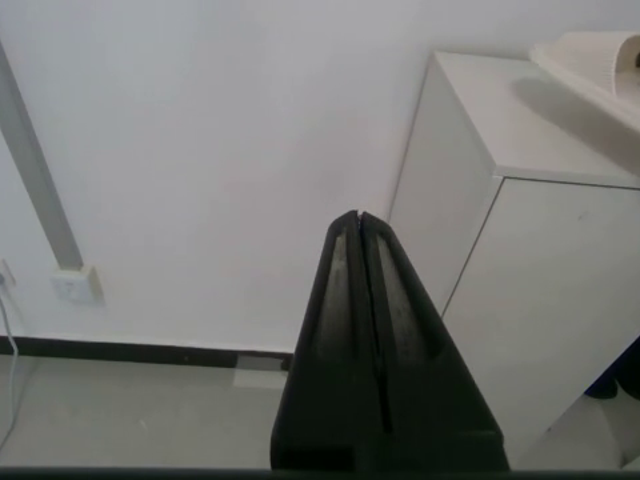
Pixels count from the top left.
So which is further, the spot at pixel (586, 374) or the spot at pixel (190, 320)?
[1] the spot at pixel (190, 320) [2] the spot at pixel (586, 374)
1
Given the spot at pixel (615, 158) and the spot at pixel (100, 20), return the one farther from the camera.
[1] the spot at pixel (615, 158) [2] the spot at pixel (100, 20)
2
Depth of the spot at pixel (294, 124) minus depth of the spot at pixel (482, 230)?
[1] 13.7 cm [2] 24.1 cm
2
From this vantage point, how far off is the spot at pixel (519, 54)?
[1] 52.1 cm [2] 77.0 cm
1
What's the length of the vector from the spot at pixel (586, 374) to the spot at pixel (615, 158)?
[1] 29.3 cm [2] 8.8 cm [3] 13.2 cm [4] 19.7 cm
1
